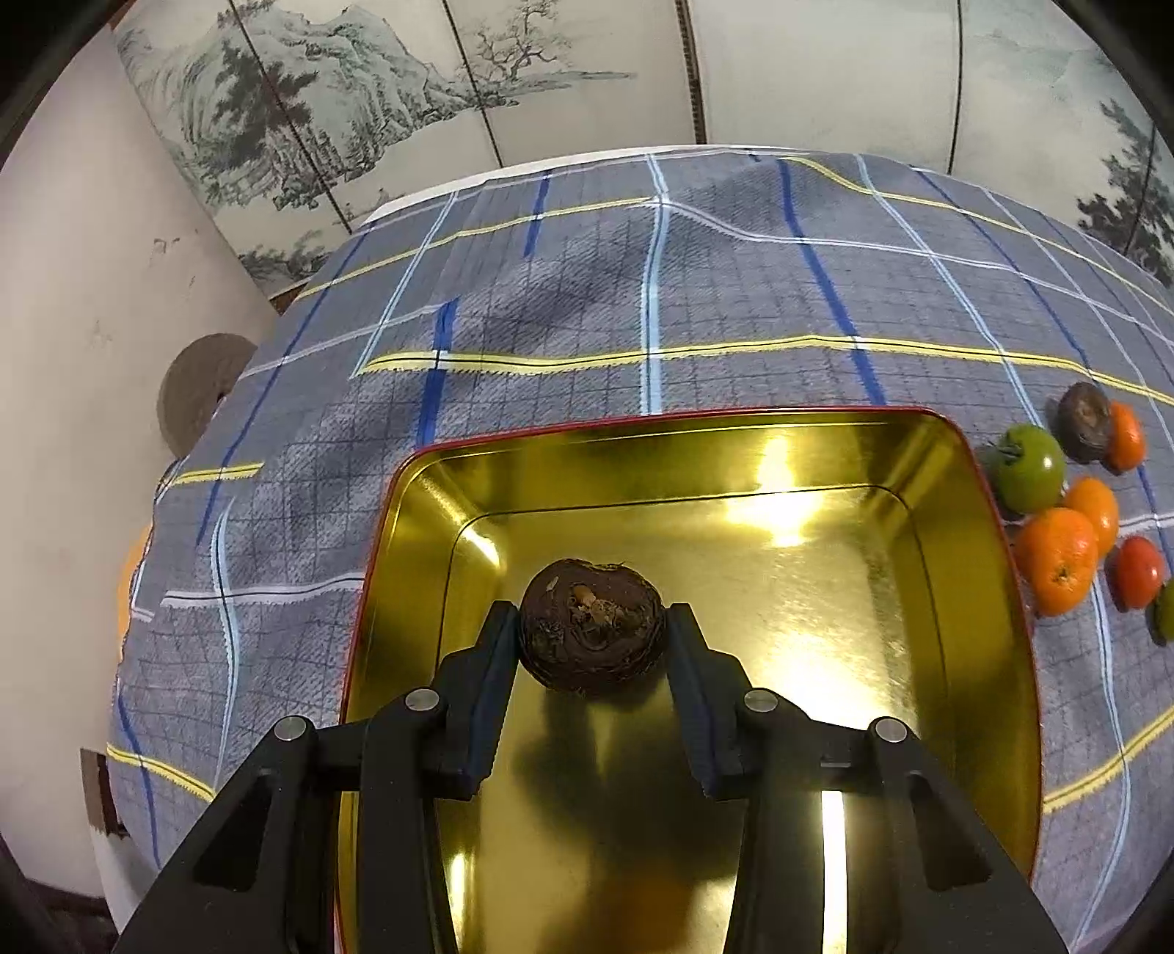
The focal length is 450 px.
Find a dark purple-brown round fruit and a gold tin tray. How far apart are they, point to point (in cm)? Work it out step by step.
Dark purple-brown round fruit: pixel (593, 624), depth: about 10.5 cm
Gold tin tray: pixel (833, 548), depth: about 14.0 cm
Gap in the image plane: about 8.5 cm
Depth gap = 14.0 - 10.5 = 3.5 cm
Straight-line distance = sqrt(gap in the image plane^2 + depth gap^2) = sqrt(8.5^2 + 3.5^2) = 9.2 cm
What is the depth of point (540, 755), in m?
0.127
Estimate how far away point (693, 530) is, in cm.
15.4
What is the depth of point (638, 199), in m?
0.296
